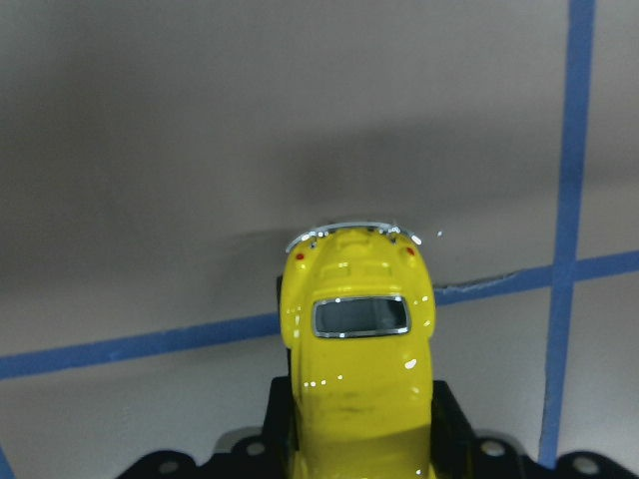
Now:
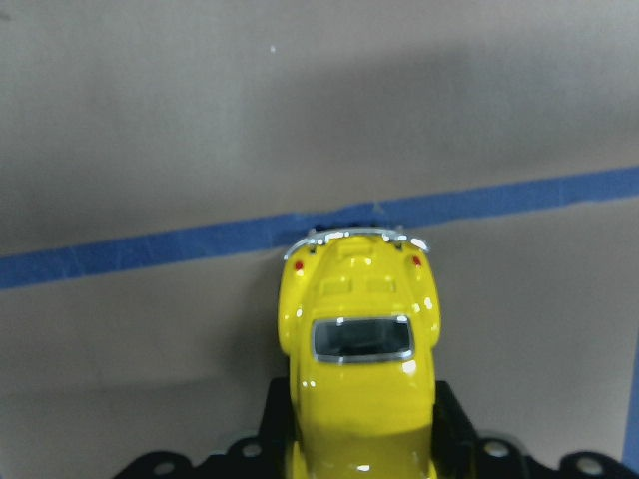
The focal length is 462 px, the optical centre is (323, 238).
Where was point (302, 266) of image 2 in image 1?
moved
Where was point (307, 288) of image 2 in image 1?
moved
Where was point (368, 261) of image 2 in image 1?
moved
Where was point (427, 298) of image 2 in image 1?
moved
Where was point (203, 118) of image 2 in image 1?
out of view
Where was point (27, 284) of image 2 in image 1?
out of view
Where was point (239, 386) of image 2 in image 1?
out of view
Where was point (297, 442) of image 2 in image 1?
moved
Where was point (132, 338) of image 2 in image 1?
out of view
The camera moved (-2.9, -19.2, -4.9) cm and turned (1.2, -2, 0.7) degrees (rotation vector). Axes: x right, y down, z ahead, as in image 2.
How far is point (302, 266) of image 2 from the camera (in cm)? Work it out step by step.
Same point in image 1: it moved, so can't triangulate
Depth by eye ≈ 13.9 cm
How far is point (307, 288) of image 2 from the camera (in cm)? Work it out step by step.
Same point in image 1: it moved, so can't triangulate
Depth by eye ≈ 13.8 cm
